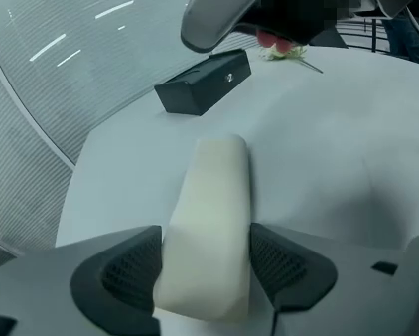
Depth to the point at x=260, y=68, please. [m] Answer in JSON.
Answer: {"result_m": 0.436}
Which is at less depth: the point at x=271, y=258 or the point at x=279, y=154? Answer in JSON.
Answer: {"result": "point at x=271, y=258"}
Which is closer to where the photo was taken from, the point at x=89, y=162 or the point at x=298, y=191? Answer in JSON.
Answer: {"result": "point at x=298, y=191"}
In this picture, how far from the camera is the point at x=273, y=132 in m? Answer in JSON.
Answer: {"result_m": 0.209}
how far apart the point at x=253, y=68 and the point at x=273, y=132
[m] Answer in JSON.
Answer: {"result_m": 0.376}
